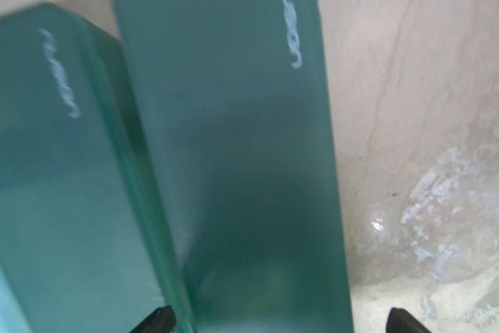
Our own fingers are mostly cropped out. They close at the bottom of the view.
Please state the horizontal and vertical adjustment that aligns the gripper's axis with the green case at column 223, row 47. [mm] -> 20 mm to the left, 93 mm up
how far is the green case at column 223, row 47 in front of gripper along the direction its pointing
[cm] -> 2.8 cm
